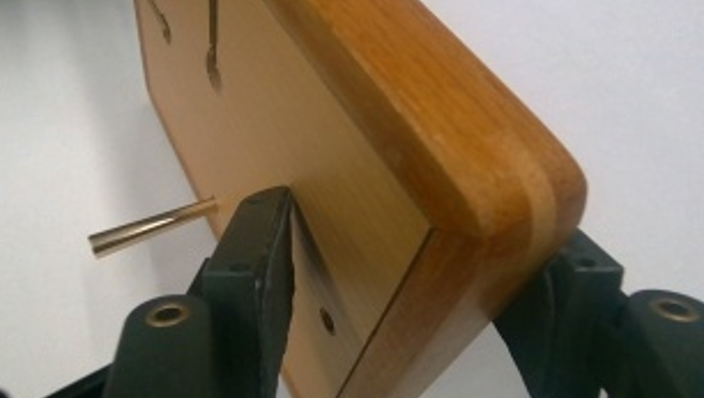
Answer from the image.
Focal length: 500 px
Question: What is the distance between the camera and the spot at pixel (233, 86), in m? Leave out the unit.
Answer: 0.108

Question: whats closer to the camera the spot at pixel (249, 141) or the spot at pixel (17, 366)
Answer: spot at pixel (249, 141)

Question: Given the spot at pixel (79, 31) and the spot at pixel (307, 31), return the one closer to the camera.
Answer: spot at pixel (307, 31)

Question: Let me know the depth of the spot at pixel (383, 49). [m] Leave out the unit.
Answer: 0.067

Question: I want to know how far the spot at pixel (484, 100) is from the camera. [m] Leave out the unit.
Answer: 0.065

